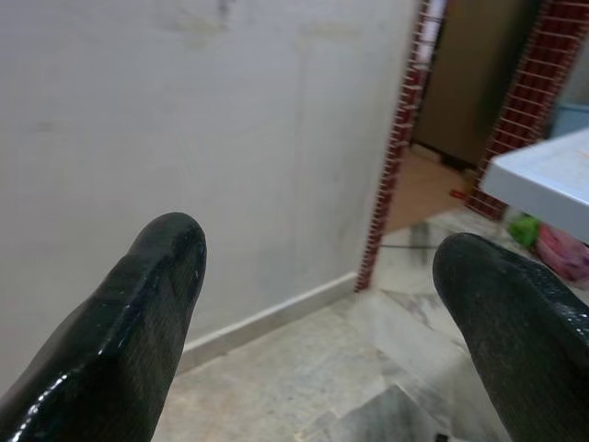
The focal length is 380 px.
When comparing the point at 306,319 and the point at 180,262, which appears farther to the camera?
the point at 306,319

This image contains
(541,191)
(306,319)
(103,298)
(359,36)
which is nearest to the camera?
(103,298)

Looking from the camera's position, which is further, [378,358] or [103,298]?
[378,358]

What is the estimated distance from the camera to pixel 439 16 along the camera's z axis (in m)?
0.875

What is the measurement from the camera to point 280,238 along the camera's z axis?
3.181 feet

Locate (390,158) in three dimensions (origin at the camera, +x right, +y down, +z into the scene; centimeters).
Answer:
(26.5, -17.3, 103.5)

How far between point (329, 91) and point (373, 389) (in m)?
0.773

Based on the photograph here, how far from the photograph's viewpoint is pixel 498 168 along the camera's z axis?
0.484 meters

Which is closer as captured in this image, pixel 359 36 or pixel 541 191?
pixel 541 191

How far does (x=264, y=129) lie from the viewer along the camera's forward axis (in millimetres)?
806

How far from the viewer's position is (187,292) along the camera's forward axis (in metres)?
0.087

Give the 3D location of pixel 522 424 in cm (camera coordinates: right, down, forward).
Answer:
(4.2, 3.8, 6.9)

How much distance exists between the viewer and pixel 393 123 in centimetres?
99.0

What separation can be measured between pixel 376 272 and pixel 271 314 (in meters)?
0.491

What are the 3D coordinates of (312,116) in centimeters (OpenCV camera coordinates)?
(3.9, -23.9, 85.3)

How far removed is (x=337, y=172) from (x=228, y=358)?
590 mm

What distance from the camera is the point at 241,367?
1.020 metres

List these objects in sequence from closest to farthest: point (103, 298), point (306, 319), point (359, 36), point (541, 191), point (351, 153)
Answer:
point (103, 298) < point (541, 191) < point (359, 36) < point (351, 153) < point (306, 319)

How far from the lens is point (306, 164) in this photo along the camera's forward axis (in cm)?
90.3

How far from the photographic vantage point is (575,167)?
0.504 metres

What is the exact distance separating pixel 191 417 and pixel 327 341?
0.424m

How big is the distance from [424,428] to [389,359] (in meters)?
0.201

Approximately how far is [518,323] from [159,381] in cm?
6.9
